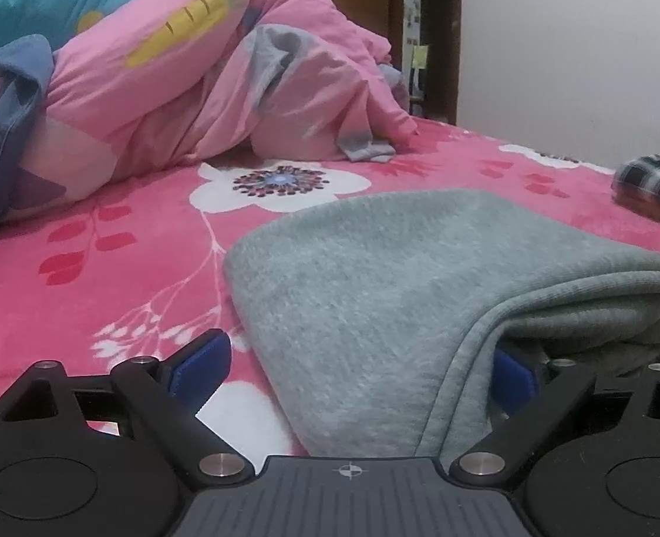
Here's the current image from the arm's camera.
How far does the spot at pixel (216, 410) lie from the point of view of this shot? approximately 20.2 cm
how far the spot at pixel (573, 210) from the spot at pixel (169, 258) approximately 47.2 cm
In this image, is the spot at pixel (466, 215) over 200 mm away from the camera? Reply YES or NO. YES
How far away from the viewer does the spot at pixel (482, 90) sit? approximately 197.7 cm
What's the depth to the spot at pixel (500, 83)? approximately 184.9 cm
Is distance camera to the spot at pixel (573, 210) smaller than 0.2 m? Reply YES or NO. NO
